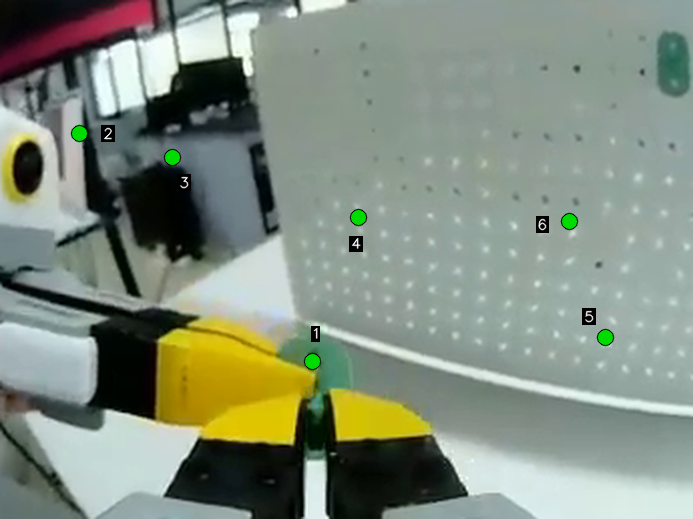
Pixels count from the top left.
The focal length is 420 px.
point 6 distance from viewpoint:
309 mm.
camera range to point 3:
2615 mm.
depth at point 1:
138 mm.
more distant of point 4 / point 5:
Point 4.
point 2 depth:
655 mm.
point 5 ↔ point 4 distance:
270 mm.
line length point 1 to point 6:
263 mm.
